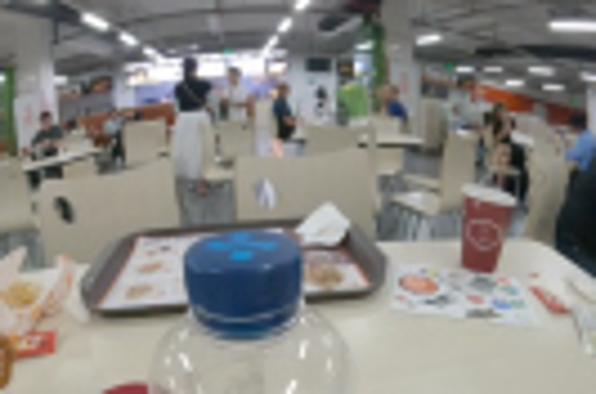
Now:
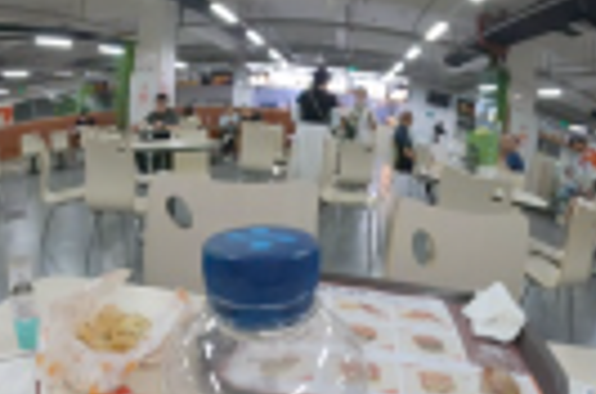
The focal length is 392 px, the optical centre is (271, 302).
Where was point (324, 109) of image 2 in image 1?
[200, 95]
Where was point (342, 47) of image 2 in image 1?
[216, 32]
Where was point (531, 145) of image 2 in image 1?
[413, 92]
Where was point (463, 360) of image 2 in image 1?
hidden
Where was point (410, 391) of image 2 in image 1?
hidden
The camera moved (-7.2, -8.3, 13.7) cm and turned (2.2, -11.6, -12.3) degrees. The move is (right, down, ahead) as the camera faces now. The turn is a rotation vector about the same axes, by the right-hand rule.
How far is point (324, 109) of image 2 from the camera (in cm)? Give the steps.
Match in image 1: (200, 95)
Lens distortion: too large to triangulate
Estimated depth ≈ 360.5 cm
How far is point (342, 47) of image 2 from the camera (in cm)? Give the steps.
Match in image 1: (216, 32)
Lens distortion: too large to triangulate
Estimated depth ≈ 617.3 cm
